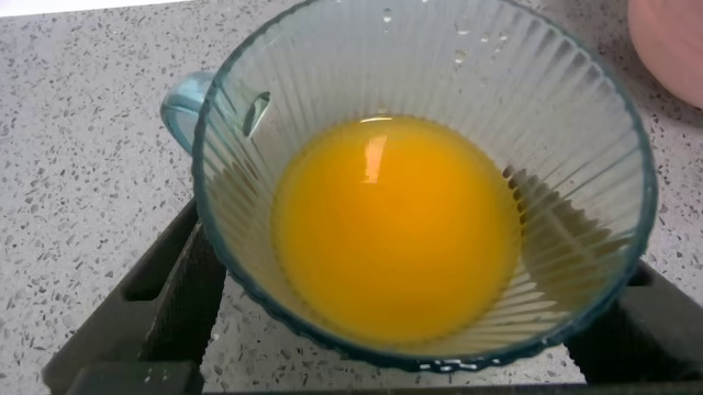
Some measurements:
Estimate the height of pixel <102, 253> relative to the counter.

Its height is 0.0 centimeters.

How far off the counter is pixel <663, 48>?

Its height is 3.7 centimeters.

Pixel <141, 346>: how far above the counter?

It's 9.3 centimeters up.

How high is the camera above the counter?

It's 16.2 centimeters up.

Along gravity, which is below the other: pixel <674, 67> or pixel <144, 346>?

Pixel <674, 67> is lower.

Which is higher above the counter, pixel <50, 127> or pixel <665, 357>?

It's pixel <665, 357>.

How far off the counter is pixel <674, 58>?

It's 3.6 centimeters up.

